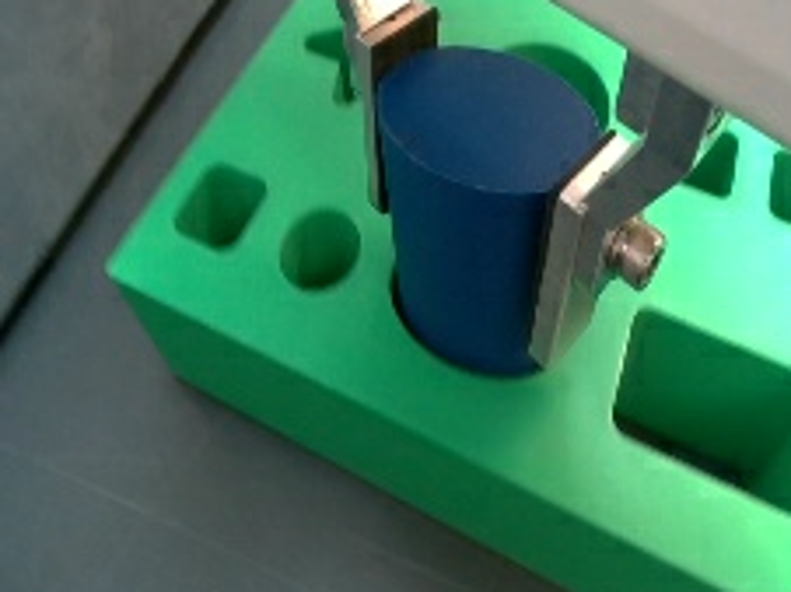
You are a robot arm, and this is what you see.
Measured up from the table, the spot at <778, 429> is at 1.0 in.
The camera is 7.5 in above the table.
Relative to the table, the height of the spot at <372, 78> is 4.1 in.
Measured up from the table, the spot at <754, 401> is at 1.2 in.
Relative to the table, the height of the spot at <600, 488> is 1.9 in.
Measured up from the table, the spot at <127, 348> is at 0.0 in.
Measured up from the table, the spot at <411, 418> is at 2.0 in.
